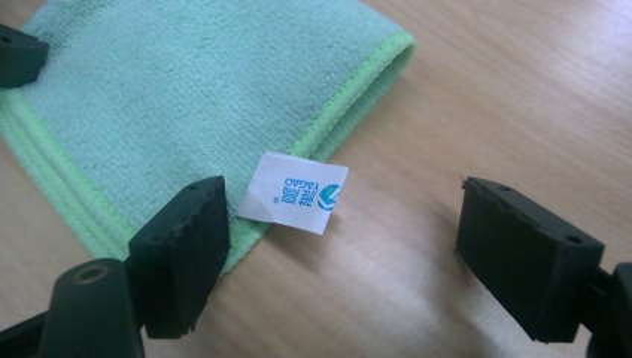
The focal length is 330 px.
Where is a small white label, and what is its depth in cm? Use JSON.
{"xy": [295, 187], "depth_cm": 8.9}
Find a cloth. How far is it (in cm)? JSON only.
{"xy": [182, 85], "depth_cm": 12.1}
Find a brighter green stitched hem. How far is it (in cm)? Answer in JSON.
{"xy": [97, 225], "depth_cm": 10.6}
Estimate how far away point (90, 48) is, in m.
0.129
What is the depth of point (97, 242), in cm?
10.2
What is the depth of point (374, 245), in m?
0.104
